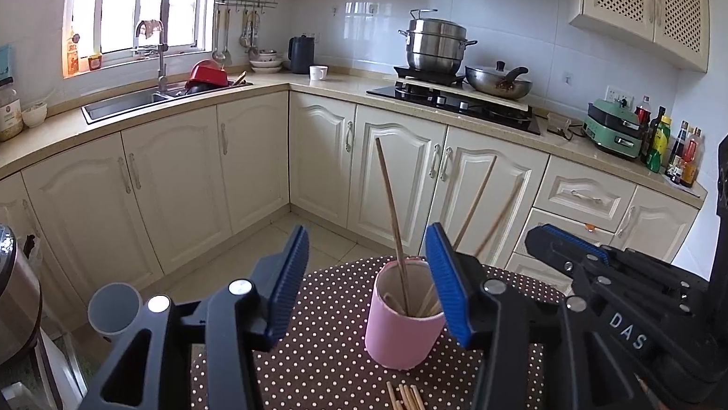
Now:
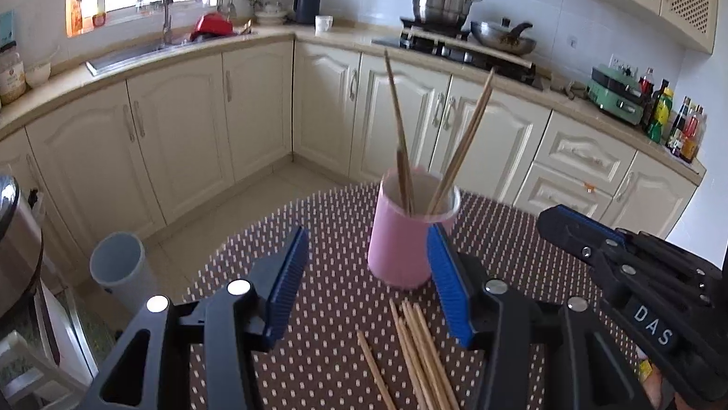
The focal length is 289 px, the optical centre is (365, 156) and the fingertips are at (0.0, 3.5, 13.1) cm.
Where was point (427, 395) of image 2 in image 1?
out of view
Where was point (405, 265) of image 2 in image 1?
[401, 352]
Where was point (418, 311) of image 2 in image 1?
[415, 393]
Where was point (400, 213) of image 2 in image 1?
[394, 312]
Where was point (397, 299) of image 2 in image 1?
[394, 381]
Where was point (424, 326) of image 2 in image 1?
[421, 407]
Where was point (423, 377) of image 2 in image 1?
out of view
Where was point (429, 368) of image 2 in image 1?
out of view
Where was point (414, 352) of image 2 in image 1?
out of view
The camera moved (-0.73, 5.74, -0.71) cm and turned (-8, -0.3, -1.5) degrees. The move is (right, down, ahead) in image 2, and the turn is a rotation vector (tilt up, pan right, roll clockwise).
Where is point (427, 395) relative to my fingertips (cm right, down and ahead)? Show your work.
Same point in image 1: out of view, so can't triangulate
Depth ≈ 18.6 cm
Right of the camera ≈ 5.5 cm
Down from the camera ≈ 21.2 cm
Offset = (right, down, depth) - fingertips = (5.5, 21.2, 18.6) - (0.0, 3.5, 13.1) = (5.5, 17.7, 5.5) cm
Between the fingers? no
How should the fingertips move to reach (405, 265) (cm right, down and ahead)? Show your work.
Same point in image 1: (401, 352)
Lens distortion: too large to triangulate
Depth ≈ 27.9 cm
Right of the camera ≈ 4.2 cm
Down from the camera ≈ 11.2 cm
Offset = (right, down, depth) - fingertips = (4.2, 11.2, 27.9) - (0.0, 3.5, 13.1) = (4.2, 7.7, 14.8) cm
Between the fingers? no
